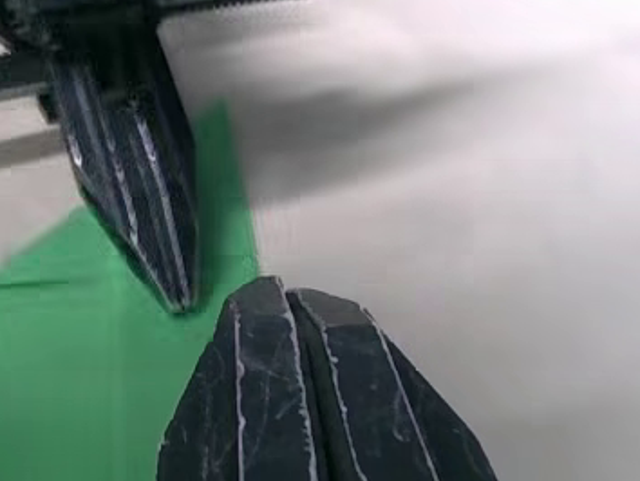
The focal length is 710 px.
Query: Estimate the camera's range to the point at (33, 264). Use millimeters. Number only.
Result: 162
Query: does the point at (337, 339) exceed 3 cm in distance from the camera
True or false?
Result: True.
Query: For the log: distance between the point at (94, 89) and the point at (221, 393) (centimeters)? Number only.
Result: 11.8
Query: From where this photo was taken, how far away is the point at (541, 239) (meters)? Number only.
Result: 0.175
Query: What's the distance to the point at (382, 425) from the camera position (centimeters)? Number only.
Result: 6.8
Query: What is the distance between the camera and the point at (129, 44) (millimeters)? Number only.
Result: 171
